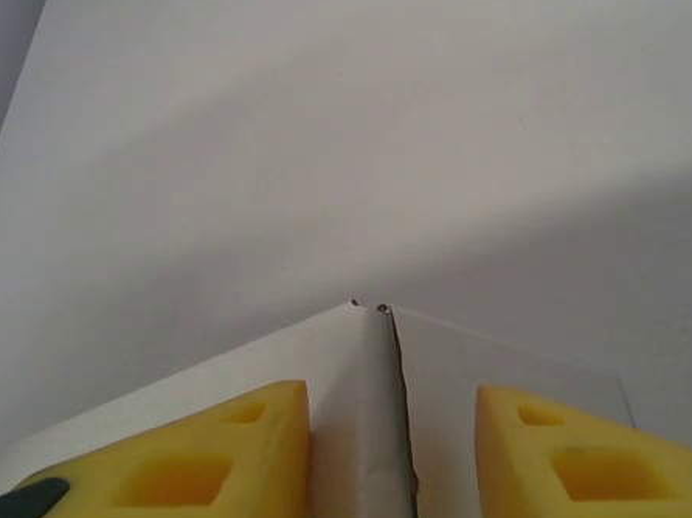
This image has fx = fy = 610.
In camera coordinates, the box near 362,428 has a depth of 8.1 centimeters.
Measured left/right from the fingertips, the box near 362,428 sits 0.5 centimeters to the left.
